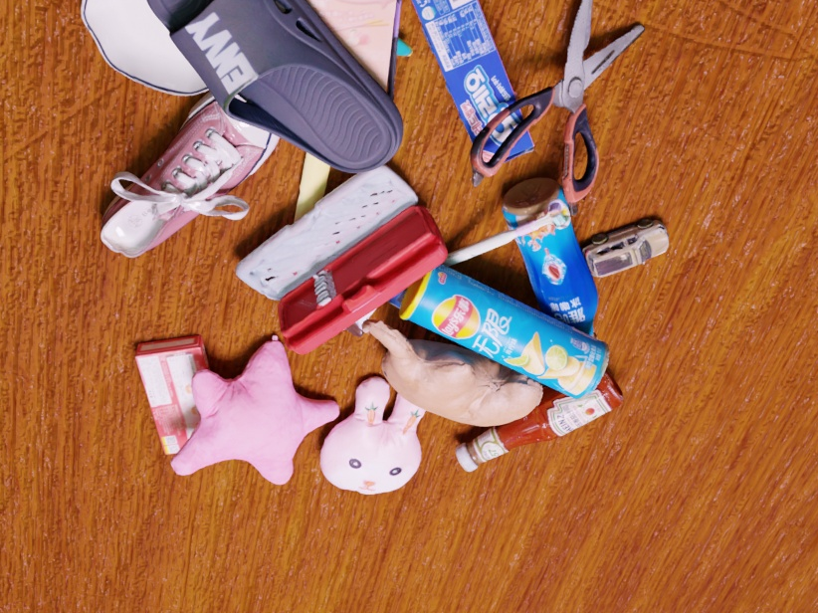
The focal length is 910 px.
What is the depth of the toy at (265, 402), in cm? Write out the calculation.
Edges: (172, 469), (339, 408)
Physical size parallel to the image plane ≈ 20.3 cm
Size in pixels = √((339 − 172)² + (469 − 408)²) = 178 px
Depth = focal length × physical size / size in pixels = 910 × 20.3 / 178 = 103.8 cm
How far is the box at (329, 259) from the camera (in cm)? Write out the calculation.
Edges: (279, 329), (431, 215)
Physical size parallel to the image plane ≈ 19.3 cm
Size in pixels = √((431 − 279)² + (329 − 215)²) = 190 px
Depth = focal length × physical size / size in pixels = 910 × 19.3 / 190 = 92.4 cm
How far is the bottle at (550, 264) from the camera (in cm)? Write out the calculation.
Edges: (523, 180), (585, 332)
Physical size parallel to the image plane ≈ 17.5 cm
Size in pixels = √((585 − 523)² + (332 − 180)²) = 164 px
Depth = focal length × physical size / size in pixels = 910 × 17.5 / 164 = 97.1 cm
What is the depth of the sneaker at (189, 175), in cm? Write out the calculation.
Edges: (114, 252), (256, 128)
Physical size parallel to the image plane ≈ 18.2 cm
Size in pixels = √((256 − 114)² + (252 − 128)²) = 189 px
Depth = focal length × physical size / size in pixels = 910 × 18.2 / 189 = 87.6 cm
